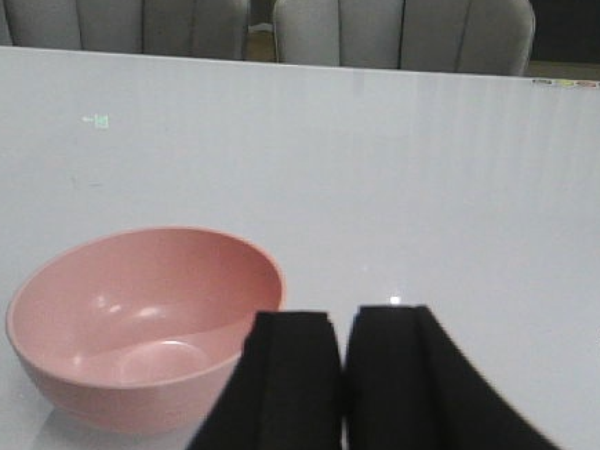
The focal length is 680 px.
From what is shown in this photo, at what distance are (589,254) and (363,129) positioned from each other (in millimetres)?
283

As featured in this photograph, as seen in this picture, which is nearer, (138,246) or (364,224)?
(138,246)

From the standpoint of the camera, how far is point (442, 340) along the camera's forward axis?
10.0cm

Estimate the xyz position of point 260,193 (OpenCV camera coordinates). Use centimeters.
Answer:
(-3.4, -2.6, 57.5)

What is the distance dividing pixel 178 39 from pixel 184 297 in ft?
3.526

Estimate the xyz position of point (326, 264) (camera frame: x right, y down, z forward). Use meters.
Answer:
(0.019, 0.028, 0.481)

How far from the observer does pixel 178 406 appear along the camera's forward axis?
305 millimetres

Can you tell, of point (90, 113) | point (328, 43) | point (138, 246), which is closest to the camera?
point (138, 246)

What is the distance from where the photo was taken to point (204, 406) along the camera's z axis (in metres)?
0.314

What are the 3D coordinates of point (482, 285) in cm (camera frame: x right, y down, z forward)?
(12.4, 4.1, 46.2)

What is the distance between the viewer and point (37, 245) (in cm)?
50.0

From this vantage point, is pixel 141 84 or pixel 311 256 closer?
pixel 311 256

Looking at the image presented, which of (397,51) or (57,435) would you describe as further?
(397,51)

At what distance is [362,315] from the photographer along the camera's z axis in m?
0.111

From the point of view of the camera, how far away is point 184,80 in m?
0.840

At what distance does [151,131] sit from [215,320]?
0.342m

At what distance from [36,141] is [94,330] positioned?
339 millimetres

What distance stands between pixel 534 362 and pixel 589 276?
112 mm

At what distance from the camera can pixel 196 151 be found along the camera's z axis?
2.133 ft

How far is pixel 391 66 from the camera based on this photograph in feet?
4.388

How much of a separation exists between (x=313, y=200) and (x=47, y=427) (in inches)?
11.05

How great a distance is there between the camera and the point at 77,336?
37.9 cm

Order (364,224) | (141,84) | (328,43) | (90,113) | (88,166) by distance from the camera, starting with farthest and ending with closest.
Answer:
(328,43), (141,84), (90,113), (88,166), (364,224)
